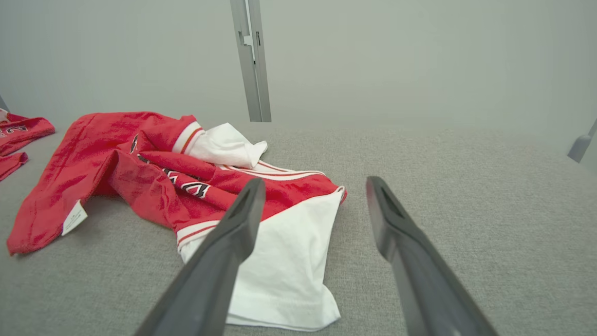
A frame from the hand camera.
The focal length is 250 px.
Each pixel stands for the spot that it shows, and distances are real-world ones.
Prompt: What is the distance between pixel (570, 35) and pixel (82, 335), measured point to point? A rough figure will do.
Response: about 41 in

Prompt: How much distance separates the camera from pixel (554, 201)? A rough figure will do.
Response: about 11 in

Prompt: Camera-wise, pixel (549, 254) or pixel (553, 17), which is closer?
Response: pixel (549, 254)

